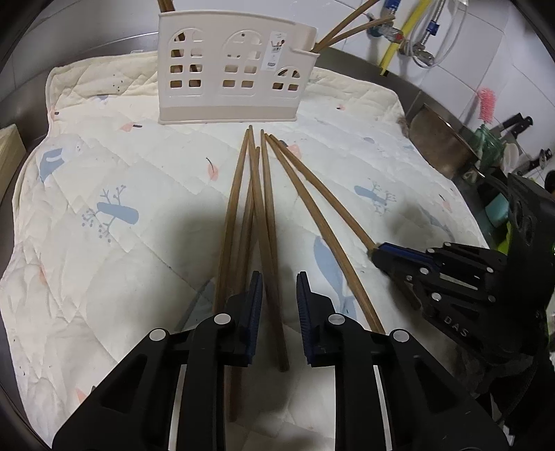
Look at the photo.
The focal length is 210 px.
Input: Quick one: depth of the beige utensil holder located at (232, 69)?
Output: 0.186 m
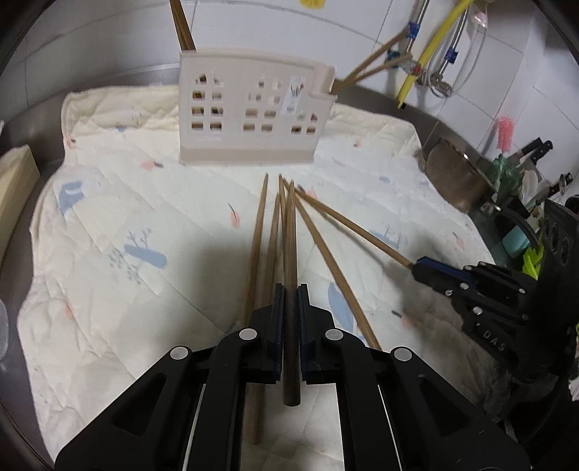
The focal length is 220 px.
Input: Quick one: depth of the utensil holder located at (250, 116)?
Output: 0.226 m
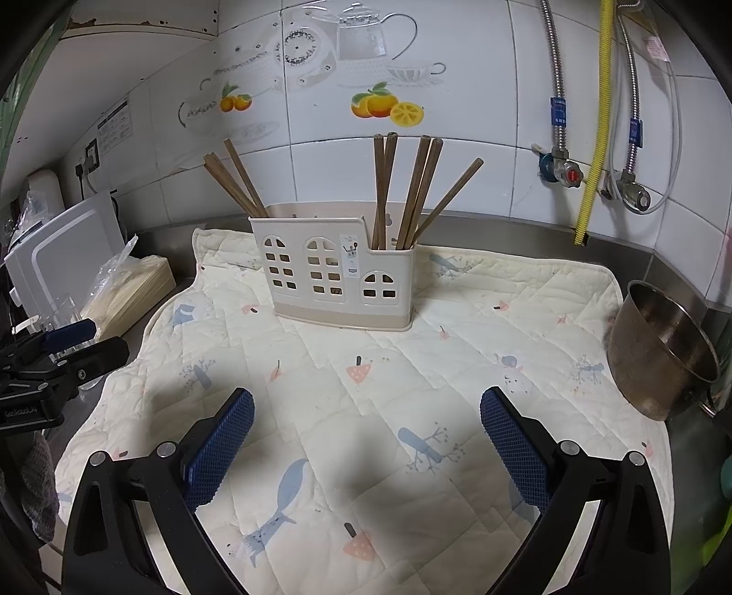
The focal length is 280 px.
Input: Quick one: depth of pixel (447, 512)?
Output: 0.165 m
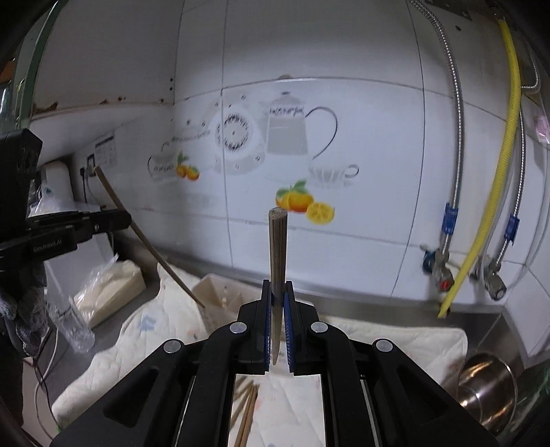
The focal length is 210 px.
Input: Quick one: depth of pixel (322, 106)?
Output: 0.265 m
